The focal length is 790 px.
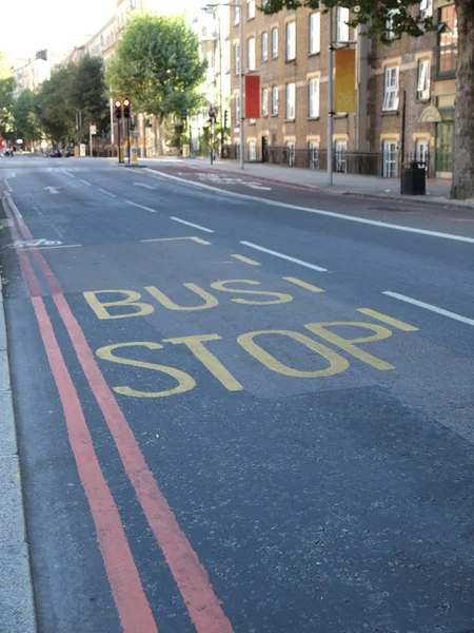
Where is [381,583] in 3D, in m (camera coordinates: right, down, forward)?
(0.61, 1.12, 3.32)

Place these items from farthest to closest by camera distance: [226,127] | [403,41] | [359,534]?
[226,127]
[403,41]
[359,534]

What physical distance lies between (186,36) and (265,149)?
25977 mm

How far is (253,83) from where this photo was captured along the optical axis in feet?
145

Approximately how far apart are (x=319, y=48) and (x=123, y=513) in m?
42.1

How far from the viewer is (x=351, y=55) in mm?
30547

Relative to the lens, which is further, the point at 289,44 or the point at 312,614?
the point at 289,44

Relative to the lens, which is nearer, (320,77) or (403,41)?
(403,41)

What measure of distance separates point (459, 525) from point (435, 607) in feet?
2.36

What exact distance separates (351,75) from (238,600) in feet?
98.1

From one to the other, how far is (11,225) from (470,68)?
13226 mm

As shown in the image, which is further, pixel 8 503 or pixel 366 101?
pixel 366 101

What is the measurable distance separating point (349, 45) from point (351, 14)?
5.24 meters

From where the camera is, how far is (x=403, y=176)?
82.3 ft

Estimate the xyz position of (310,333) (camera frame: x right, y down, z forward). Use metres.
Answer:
(0.70, 0.17, 7.54)

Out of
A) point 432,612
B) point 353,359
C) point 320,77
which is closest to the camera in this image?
point 432,612

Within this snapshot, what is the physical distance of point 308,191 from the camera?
29.4m

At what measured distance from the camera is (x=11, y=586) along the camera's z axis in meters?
3.25

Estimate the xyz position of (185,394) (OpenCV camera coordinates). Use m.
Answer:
(-0.38, 0.57, 5.86)

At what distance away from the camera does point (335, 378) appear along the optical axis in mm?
6145

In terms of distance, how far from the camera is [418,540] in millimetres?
3674

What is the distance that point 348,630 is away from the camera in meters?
3.02

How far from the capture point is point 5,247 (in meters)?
14.5
